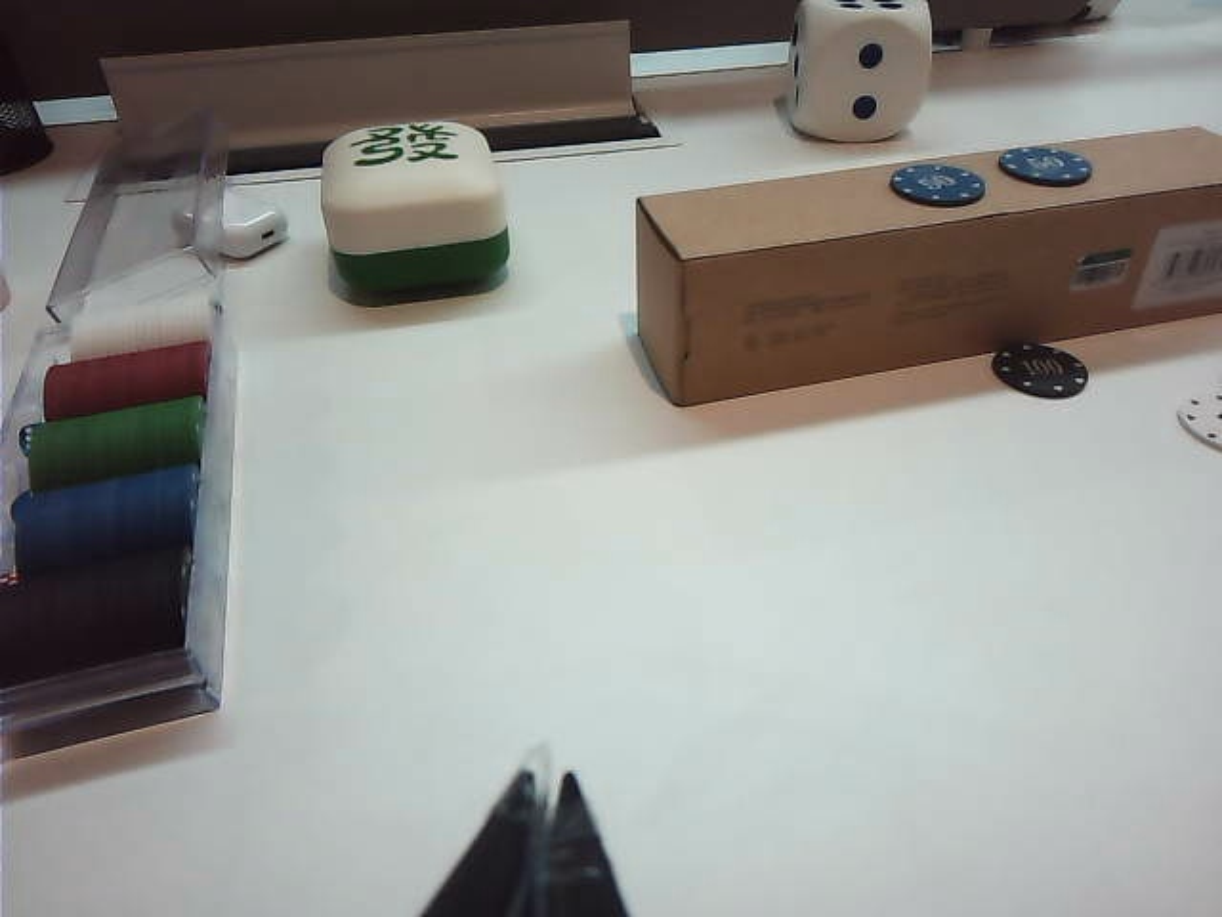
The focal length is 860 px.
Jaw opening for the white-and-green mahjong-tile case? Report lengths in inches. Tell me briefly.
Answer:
Measured across, the white-and-green mahjong-tile case comes to 3.3 in.
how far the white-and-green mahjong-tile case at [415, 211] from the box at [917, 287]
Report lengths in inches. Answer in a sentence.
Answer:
The distance of the white-and-green mahjong-tile case from the box is about 9.0 in.
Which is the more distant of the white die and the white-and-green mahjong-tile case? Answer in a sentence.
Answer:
Comparing the white-and-green mahjong-tile case and the white die, the more distant object is the white die.
